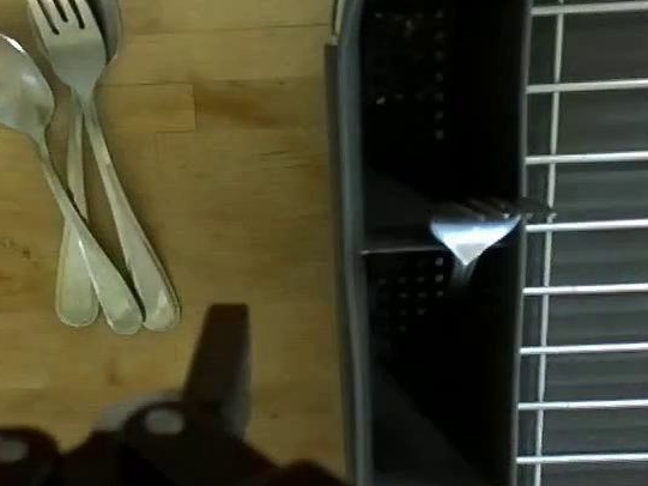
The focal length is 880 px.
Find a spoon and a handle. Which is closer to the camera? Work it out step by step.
Spoon: pixel (2, 72), depth ~ 39.7 cm
Handle: pixel (120, 305), depth ~ 45.1 cm
Comparison: 39.7 < 45.1
Closer: spoon
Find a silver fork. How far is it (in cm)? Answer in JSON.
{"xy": [77, 48], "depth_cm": 39.5}
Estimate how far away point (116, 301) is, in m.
0.450
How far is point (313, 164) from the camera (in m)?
0.422
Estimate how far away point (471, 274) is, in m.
0.302
